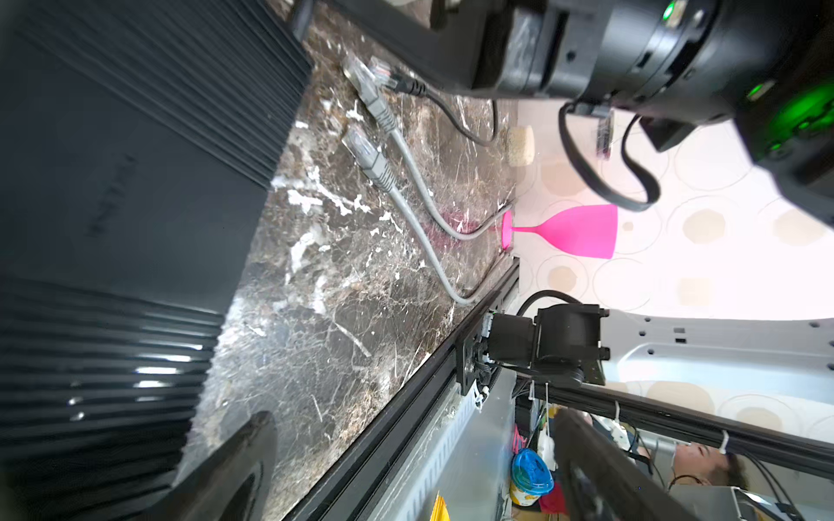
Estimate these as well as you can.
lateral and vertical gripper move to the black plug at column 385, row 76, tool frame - left by 1.4 centimetres, up by 10.1 centimetres
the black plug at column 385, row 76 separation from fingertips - 17.0 centimetres
